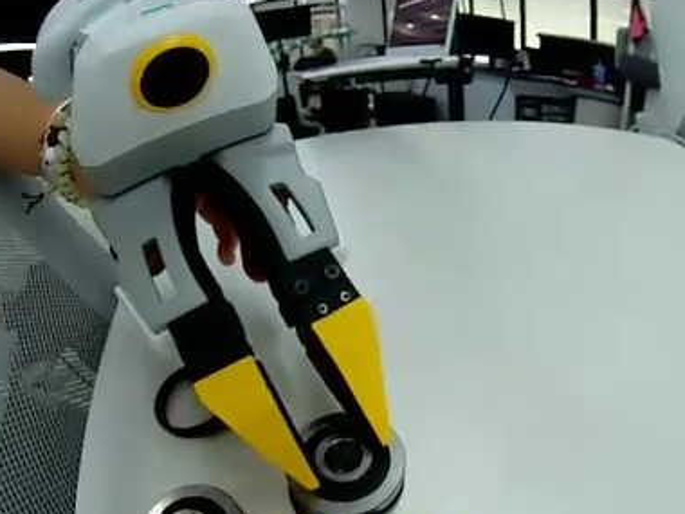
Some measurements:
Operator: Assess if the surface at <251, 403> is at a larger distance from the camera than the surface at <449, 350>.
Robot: Nope.
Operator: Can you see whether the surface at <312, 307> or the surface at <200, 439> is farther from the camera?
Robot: The surface at <200, 439>.
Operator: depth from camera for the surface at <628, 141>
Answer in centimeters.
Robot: ~59.5 centimetres.
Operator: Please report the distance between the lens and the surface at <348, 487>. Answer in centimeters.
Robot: ~10.3 centimetres.
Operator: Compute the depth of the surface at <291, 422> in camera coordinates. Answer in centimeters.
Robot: ~11.1 centimetres.
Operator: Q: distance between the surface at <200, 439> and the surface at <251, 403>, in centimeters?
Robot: ~6.2 centimetres.
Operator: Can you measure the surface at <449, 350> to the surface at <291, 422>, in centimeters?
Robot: ~9.3 centimetres.
